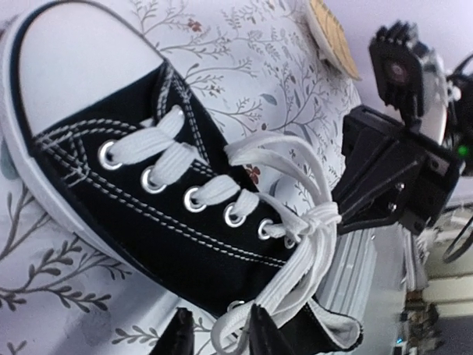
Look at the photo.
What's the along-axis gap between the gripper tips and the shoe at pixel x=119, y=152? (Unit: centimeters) I'd say 1.5 cm.
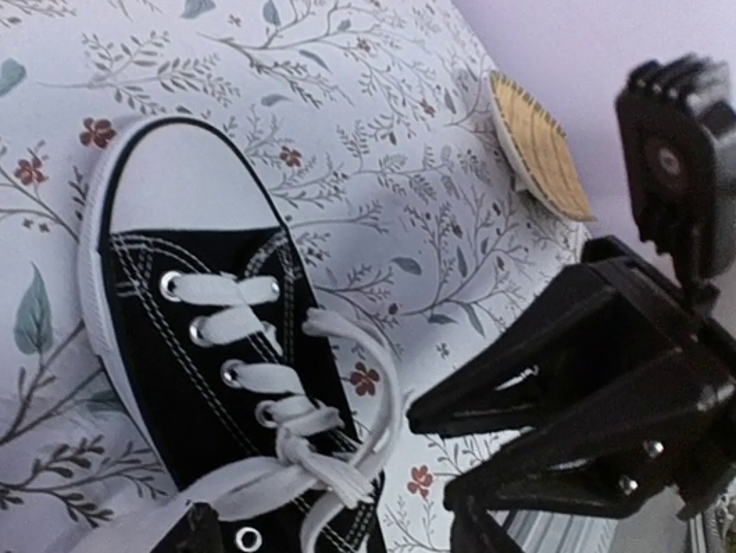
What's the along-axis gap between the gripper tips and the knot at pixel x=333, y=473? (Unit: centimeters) I'd say 2.9 cm.
